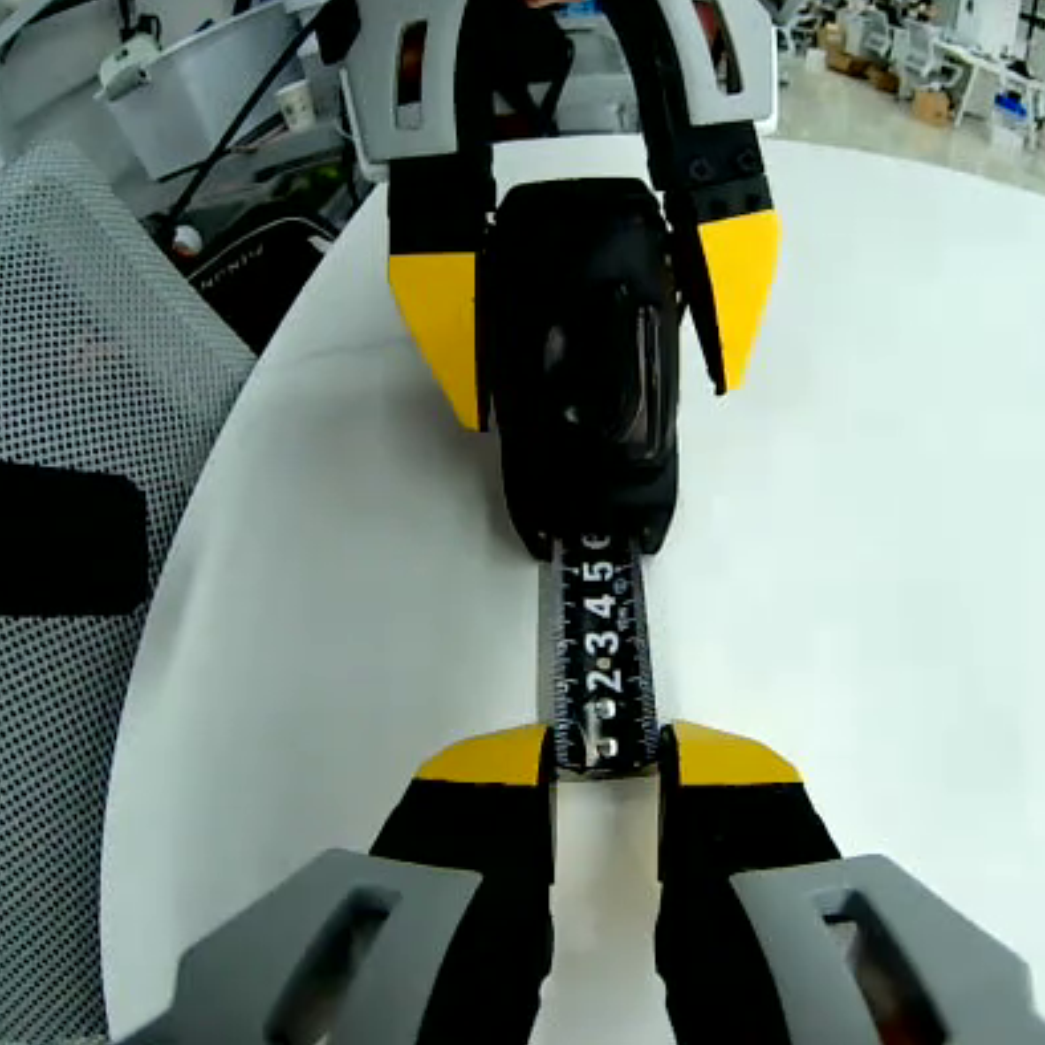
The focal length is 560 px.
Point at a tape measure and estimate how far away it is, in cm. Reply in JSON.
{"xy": [606, 677], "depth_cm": 12.4}
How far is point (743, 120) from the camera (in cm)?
11.1
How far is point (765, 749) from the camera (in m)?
0.087
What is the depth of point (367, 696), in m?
0.134
